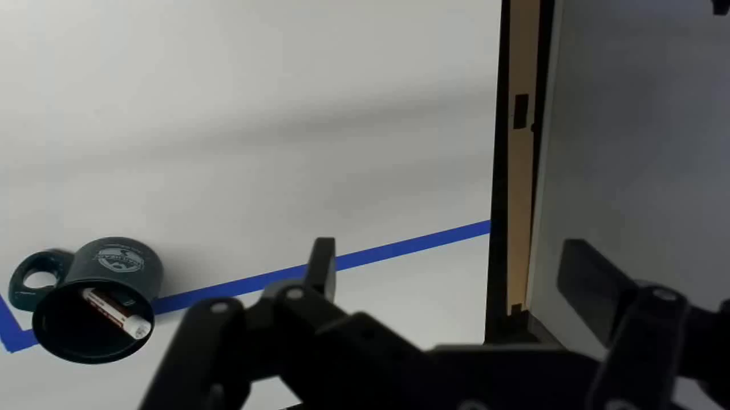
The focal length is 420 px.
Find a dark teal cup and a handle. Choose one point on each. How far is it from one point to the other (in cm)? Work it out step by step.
Dark teal cup: at (115, 265), depth ≈ 42.6 cm
Handle: at (49, 261), depth ≈ 44.1 cm
Offset across the image ≈ 7.9 cm
Depth offset = 44.1 - 42.6 = 1.5 cm
Straight-line distance = √(offset across the image² + depth offset²) = √(7.9² + 1.5²) = 8.0 cm
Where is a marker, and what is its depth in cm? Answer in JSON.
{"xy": [133, 323], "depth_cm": 41.1}
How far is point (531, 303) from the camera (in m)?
1.796
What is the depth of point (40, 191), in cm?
43.3
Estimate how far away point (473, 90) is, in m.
0.525
